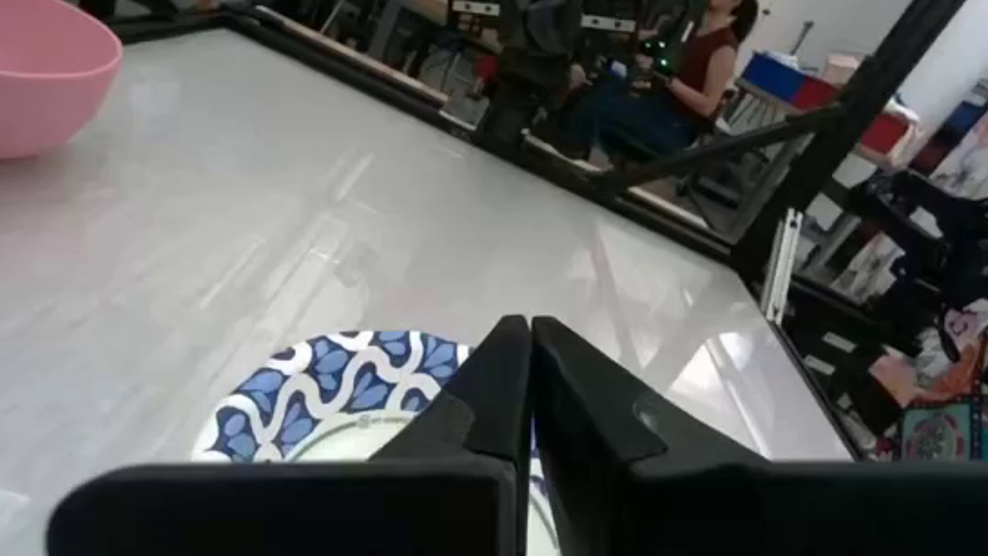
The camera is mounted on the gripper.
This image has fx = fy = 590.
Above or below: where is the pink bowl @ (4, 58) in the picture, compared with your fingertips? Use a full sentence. The pink bowl @ (4, 58) appears above the fingertips in the picture.
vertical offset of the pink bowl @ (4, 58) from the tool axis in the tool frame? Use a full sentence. In the wrist camera image, the vertical offset of the pink bowl @ (4, 58) from the gripper's pointing line is 40 mm up.
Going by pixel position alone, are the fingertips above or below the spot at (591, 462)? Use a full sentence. In the image, the fingertips are above the spot at (591, 462).
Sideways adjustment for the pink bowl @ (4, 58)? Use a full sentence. The side offset from the fingertips to the pink bowl @ (4, 58) works out to 316 mm to the left.
